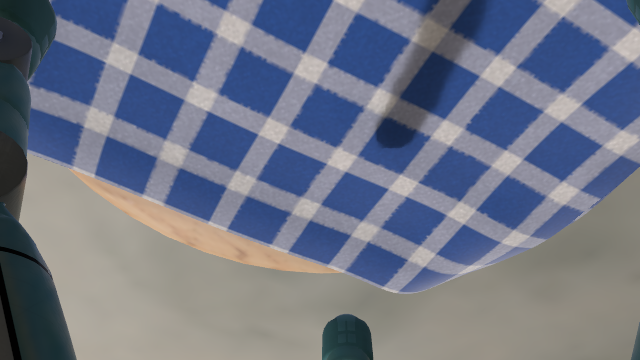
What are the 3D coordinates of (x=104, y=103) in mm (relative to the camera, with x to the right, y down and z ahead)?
(-92, -33, 213)

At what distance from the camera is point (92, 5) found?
0.19 meters

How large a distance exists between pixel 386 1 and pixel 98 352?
46.34 inches

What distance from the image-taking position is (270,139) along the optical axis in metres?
0.22

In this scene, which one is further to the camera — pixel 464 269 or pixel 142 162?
pixel 464 269

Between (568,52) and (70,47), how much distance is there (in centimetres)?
19.7

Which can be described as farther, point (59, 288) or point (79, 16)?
point (59, 288)

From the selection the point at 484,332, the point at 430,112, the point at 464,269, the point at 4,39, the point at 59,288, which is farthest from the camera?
the point at 484,332

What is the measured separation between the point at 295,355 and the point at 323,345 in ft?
3.31

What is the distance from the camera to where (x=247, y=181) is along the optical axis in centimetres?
23.8

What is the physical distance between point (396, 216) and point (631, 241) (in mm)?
827

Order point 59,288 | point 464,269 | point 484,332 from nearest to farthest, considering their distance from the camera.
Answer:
1. point 464,269
2. point 59,288
3. point 484,332

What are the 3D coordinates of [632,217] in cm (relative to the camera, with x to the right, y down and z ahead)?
(53.6, 6.4, 85.3)

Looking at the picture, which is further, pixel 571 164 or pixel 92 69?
pixel 571 164

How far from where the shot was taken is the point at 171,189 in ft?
0.78

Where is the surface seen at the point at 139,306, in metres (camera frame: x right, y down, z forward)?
(-0.372, 0.261, 1.025)

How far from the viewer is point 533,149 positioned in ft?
0.73

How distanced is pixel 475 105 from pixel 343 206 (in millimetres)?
79

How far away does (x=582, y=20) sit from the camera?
0.19 meters

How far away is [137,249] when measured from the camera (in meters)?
0.92

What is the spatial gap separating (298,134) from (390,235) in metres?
0.08

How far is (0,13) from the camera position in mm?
96

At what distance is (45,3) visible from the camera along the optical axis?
10.8 cm
